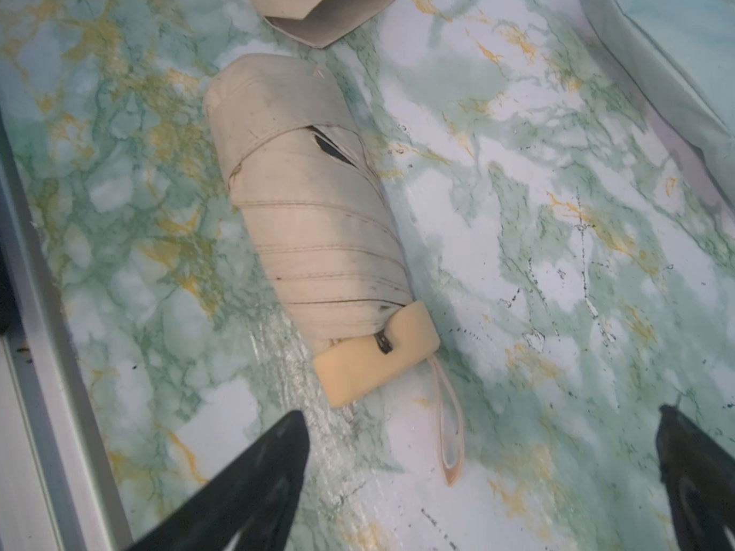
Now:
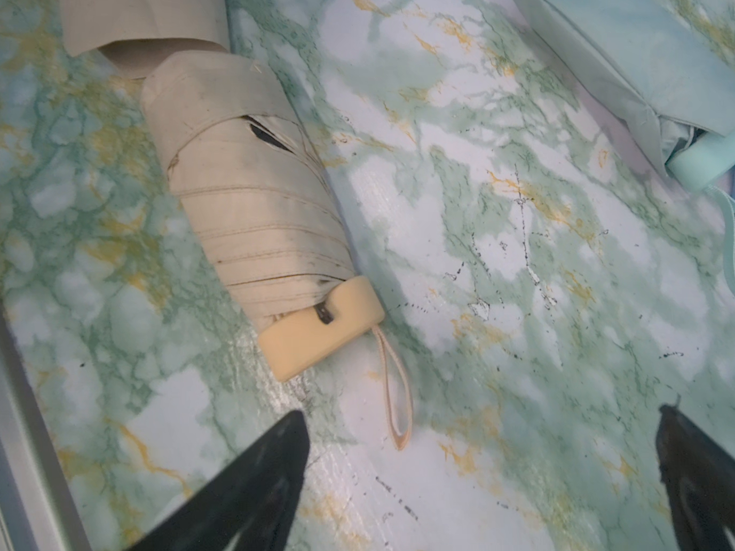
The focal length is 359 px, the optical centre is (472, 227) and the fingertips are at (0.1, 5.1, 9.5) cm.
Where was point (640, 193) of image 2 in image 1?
[709, 226]
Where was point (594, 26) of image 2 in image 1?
[678, 47]
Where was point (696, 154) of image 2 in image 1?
out of view
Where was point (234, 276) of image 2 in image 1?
[293, 294]
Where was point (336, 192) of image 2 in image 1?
[391, 206]
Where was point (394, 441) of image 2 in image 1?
[443, 474]
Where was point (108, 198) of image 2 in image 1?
[164, 196]
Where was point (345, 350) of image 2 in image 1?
[400, 378]
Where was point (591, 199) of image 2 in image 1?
[656, 230]
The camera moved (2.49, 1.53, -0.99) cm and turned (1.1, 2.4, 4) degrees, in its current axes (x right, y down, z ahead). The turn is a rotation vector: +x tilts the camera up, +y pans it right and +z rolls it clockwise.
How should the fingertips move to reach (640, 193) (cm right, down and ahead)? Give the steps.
Same point in image 1: (709, 226)
Lens distortion: small
With the camera's turn undone = (709, 226) rotated by (-1.1, -2.4, -4) degrees = (688, 217)
Parallax in x = 688 − 640 = 48 px
Pixels from centre = 688 − 472 = 216 px
Depth = (focal length × move right − pixels from centre × move ahead) ÷ parallax = (359 × 2.49 − 216 × (-0.99)) ÷ 48 = (893.91 − (-213.84)) ÷ 48 = 1107.75 ÷ 48 = 23.1 cm
Right of the camera ≈ 10.8 cm
Down from the camera ≈ -2.0 cm
Offset = (right, down, depth) − fingertips = (10.8, -2.0, 23.1) − (0.1, 5.1, 9.5) = (10.7, -7.1, 13.6) cm
Would closing now pinch that exact spot? no
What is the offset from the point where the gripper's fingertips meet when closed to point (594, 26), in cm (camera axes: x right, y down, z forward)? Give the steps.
Same point in image 1: (678, 47)
Lens distortion: small
With the camera's turn undone = (678, 47) rotated by (-1.1, -2.4, -4) degrees = (644, 46)
Parallax in x = 644 − 594 = 50 px
Pixels from centre = 644 − 472 = 172 px
Depth = (focal length × move right − pixels from centre × move ahead) ÷ parallax = (359 × 2.49 − 172 × (-0.99)) ÷ 50 = (893.91 − (-170.28)) ÷ 50 = 1064.19 ÷ 50 = 21.3 cm
Right of the camera ≈ 7.2 cm
Down from the camera ≈ -11.1 cm
Offset = (right, down, depth) − fingertips = (7.2, -11.1, 21.3) − (0.1, 5.1, 9.5) = (7.1, -16.2, 11.8) cm
Would closing now pinch that exact spot? no
